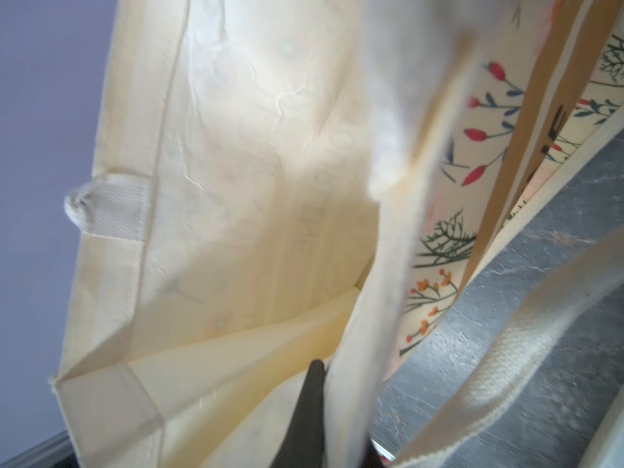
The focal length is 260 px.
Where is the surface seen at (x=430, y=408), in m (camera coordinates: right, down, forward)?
(0.141, 0.193, 0.311)

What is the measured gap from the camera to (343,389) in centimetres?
7.4

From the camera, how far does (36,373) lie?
1.669 feet

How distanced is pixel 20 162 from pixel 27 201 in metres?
0.06

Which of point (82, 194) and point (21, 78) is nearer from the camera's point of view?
point (82, 194)

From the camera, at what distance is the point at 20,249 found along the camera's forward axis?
0.43 m

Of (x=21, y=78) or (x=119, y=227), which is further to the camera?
(x=21, y=78)

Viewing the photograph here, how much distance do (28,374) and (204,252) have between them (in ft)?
1.82

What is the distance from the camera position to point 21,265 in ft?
1.43

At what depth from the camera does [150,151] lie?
0.16 m

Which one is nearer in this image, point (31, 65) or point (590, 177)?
point (590, 177)

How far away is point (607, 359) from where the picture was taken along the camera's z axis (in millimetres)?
219

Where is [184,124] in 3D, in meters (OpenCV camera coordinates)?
(-0.081, -0.066, 0.170)

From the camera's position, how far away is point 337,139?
0.726 feet

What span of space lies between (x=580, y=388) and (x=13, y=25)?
754 millimetres

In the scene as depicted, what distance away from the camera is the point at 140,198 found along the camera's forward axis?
167 millimetres

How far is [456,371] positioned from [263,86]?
328 millimetres

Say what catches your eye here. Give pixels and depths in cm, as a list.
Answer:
- cream fabric [231, 182]: 20.3 cm
